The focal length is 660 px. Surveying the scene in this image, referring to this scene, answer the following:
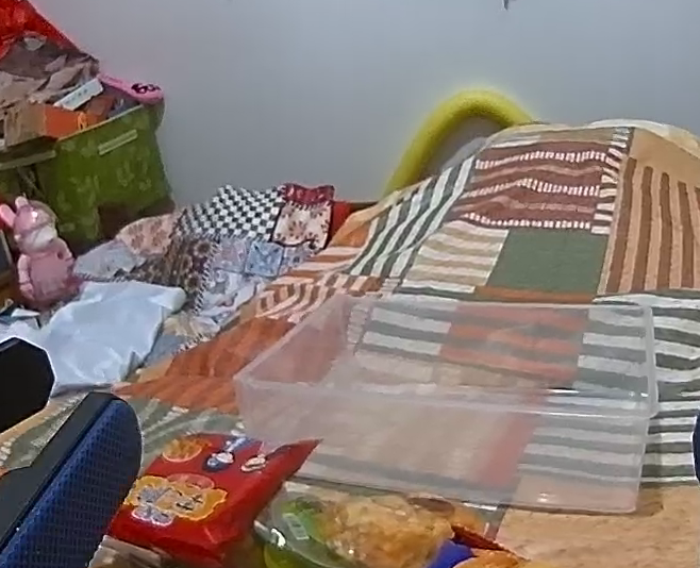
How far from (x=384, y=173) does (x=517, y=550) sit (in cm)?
159.9

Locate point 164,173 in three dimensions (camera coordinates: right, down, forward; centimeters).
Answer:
(-61.0, -34.8, 207.2)

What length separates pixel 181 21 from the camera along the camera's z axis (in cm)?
185.5

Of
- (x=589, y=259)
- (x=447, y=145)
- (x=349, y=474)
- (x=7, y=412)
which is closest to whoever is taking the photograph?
(x=7, y=412)

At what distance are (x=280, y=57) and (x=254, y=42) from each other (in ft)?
0.312

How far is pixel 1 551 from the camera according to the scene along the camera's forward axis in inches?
2.91

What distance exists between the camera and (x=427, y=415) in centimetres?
37.2

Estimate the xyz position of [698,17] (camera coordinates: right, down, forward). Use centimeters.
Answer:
(87.1, -66.1, 138.9)

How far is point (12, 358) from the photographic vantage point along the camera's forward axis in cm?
13.9

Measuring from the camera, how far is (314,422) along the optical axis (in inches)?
15.93

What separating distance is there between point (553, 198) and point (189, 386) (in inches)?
17.84

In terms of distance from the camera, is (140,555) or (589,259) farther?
(589,259)

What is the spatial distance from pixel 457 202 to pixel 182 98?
1.435 metres

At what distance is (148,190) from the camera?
1.961m

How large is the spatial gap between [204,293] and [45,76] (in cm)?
125.7

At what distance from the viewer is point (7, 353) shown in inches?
5.44

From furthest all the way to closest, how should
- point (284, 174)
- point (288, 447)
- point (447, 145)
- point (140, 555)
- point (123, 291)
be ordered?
point (284, 174), point (447, 145), point (123, 291), point (288, 447), point (140, 555)

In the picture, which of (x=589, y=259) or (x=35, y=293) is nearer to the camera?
(x=589, y=259)

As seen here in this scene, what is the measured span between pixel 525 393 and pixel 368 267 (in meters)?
0.254

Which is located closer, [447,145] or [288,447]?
[288,447]

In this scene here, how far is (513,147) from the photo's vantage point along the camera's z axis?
85.3 cm

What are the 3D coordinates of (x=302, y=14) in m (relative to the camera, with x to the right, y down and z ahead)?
(-0.143, -0.748, 1.731)

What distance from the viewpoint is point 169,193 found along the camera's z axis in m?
2.088
